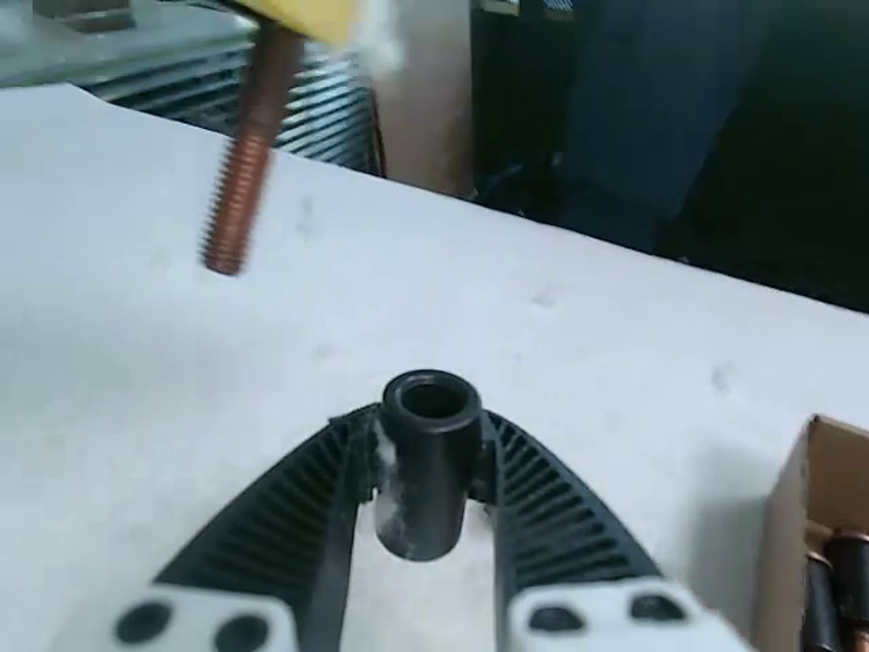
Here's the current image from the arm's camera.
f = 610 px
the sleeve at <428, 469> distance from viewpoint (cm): 11.7
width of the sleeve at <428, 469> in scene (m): 0.020
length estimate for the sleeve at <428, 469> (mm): 41
